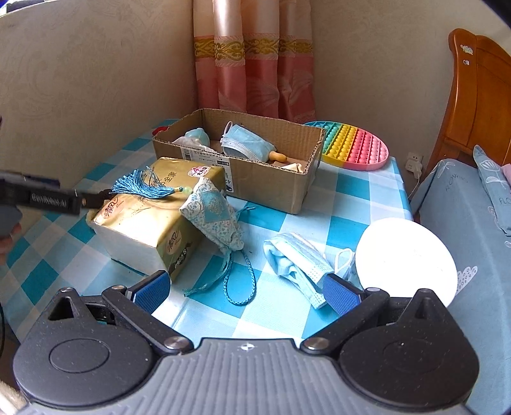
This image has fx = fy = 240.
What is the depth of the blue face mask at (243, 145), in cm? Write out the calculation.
Physical size: about 8.3 cm
Edges: (222, 135), (268, 157)
Apparent size = sqrt((268 - 222)^2 + (157 - 135)^2) = 51 px
Depth = focal length * physical size / apparent size = 240 * 8.3 / 51 = 39.1 cm
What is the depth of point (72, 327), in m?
0.052
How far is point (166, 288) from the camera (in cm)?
12.0
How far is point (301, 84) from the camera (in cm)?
85.8
